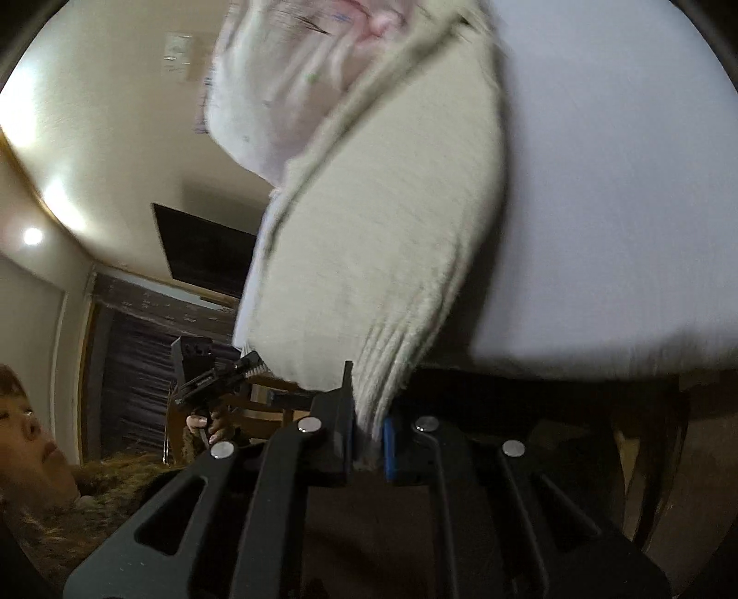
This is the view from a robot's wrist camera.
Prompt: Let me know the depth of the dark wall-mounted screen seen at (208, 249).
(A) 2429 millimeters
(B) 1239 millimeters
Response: B

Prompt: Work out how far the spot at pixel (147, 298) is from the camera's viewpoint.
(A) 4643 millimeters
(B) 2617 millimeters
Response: B

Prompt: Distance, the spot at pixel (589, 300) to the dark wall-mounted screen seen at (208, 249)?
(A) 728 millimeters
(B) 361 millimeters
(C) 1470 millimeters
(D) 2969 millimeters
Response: C

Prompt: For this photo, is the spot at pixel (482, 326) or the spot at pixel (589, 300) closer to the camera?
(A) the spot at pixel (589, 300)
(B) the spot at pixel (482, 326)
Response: A

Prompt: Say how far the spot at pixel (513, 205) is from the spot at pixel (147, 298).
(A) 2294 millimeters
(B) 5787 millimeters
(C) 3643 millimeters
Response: C

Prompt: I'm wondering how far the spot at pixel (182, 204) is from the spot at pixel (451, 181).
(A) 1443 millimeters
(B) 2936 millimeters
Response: A

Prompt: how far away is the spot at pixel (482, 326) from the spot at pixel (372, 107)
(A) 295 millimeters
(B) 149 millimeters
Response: A

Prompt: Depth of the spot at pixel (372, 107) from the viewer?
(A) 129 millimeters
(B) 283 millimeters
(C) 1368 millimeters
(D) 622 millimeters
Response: B

